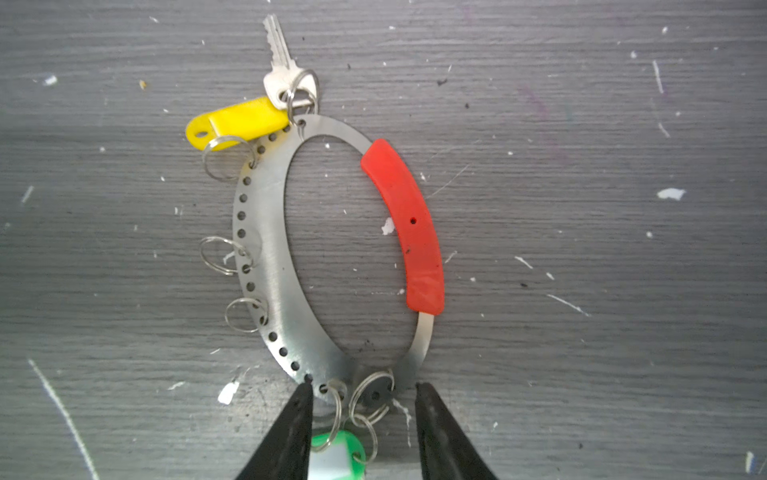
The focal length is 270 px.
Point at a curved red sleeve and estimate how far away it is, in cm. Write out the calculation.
Pixel: (404, 224)
Opposite edges: (378, 139), (437, 315)
Size in pixels = sqrt((437 - 378)^2 + (315 - 139)^2) = 186 px
True size ≈ 8.3 cm
Depth = focal length * true size / size in pixels = 270 * 8.3 / 186 = 12.0 cm
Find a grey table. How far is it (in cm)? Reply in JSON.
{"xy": [581, 166], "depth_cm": 13.3}
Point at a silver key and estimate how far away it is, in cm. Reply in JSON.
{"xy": [279, 62], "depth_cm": 13.7}
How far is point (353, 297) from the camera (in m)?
0.128
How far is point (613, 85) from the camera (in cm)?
13.7
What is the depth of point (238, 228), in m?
0.131
